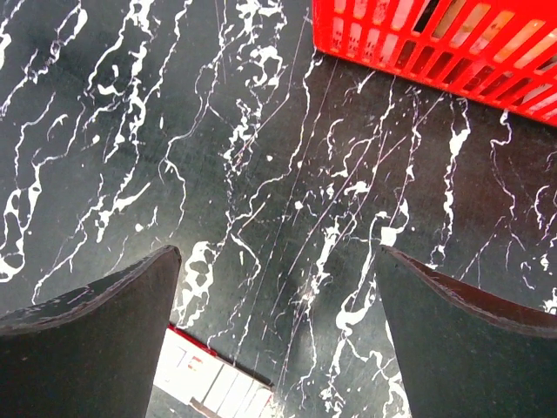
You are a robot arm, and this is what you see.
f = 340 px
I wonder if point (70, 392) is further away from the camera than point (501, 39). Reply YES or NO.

NO

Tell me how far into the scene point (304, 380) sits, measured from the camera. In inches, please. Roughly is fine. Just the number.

10

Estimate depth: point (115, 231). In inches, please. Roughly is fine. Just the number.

11

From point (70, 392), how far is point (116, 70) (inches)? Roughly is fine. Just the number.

12

